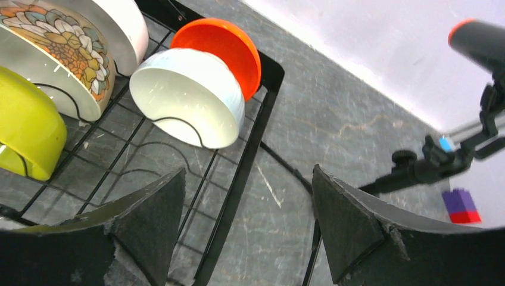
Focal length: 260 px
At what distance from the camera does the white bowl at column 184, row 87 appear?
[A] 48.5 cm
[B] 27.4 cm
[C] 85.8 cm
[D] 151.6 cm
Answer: [B]
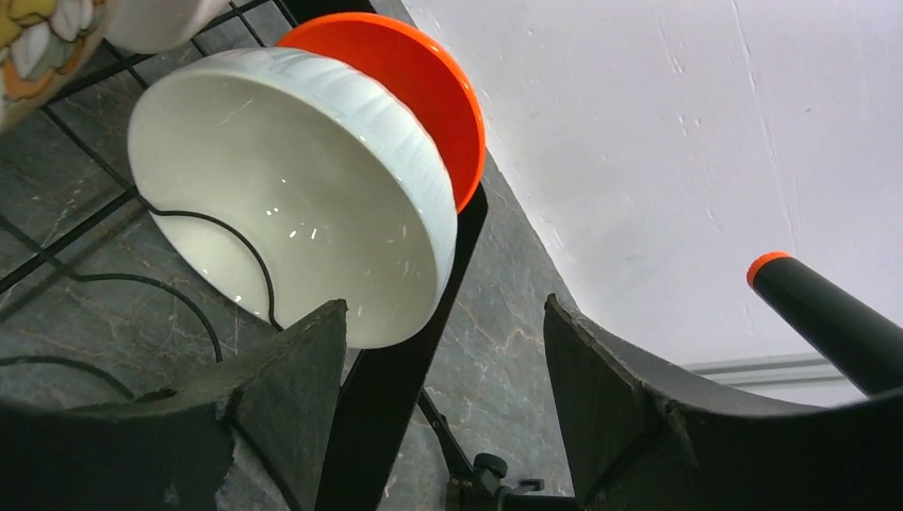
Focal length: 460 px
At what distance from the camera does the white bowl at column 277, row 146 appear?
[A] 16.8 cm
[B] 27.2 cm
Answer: [A]
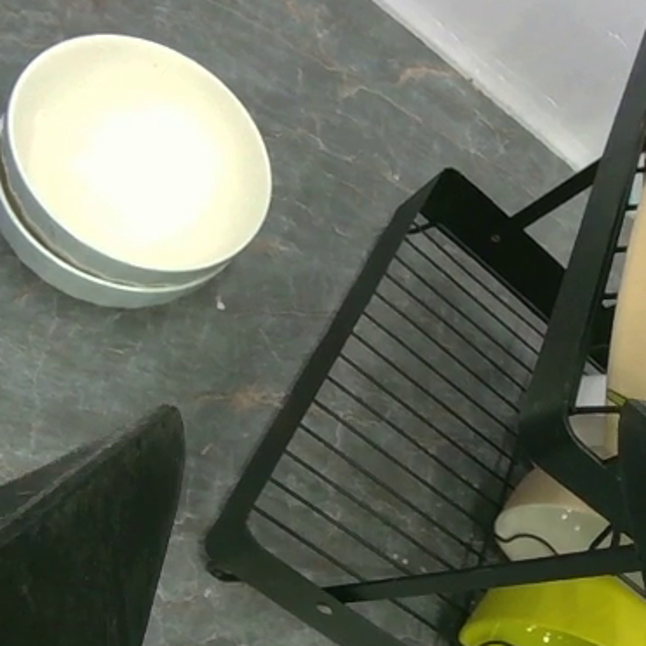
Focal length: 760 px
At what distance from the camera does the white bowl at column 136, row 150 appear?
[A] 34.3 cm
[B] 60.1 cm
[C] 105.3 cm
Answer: [A]
